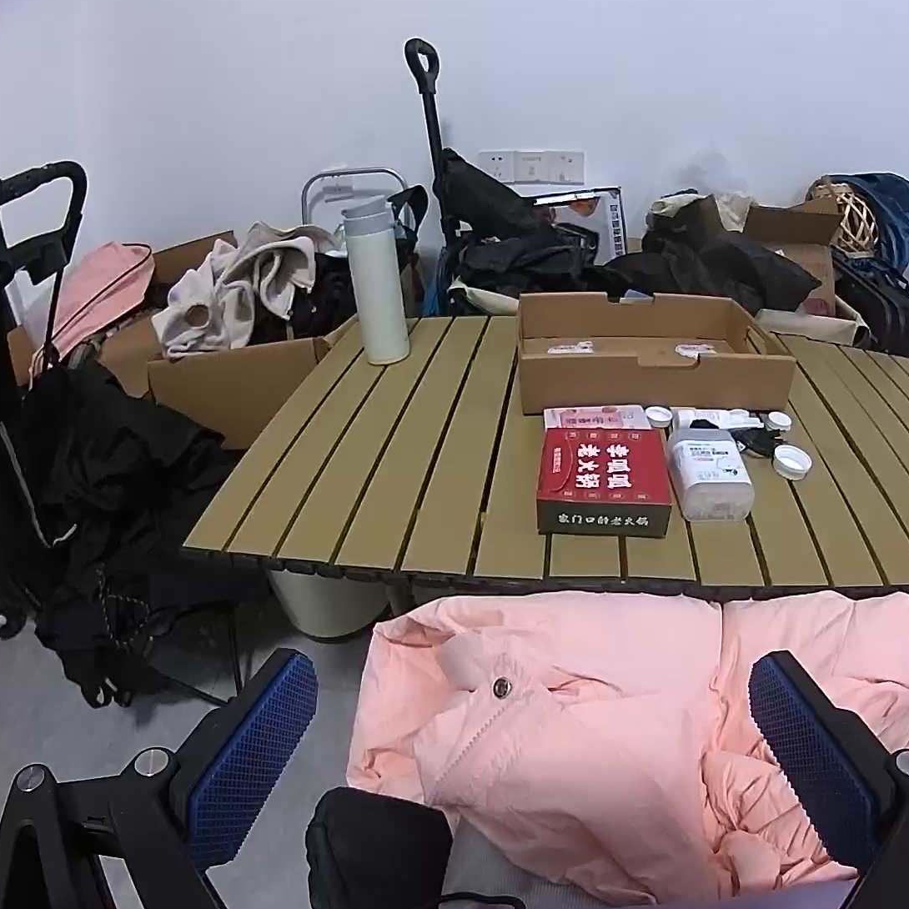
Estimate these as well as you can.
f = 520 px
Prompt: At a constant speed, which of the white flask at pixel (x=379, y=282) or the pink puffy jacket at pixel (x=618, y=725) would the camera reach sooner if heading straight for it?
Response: The pink puffy jacket.

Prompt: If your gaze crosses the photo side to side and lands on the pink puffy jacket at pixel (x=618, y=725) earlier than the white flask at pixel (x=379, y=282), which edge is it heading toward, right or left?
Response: Left.

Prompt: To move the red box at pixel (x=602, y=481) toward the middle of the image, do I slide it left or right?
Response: Left.

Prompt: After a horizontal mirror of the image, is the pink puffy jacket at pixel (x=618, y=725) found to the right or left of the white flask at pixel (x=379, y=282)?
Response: Left.

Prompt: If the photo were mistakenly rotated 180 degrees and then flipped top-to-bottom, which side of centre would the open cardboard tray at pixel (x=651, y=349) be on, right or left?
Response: Left.

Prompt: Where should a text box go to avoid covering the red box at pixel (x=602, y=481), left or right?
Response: Left.

